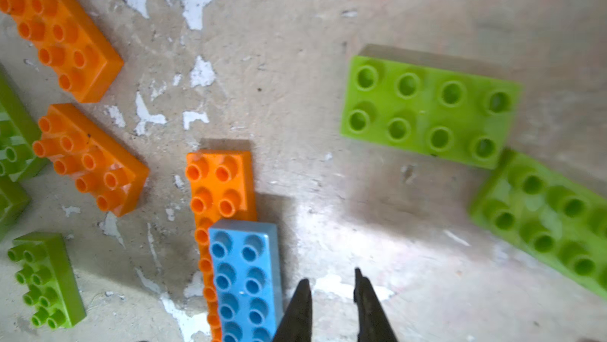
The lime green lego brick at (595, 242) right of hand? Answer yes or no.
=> yes
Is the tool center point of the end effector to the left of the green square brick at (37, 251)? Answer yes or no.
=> no
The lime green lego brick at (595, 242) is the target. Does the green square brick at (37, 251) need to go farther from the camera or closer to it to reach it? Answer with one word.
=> closer
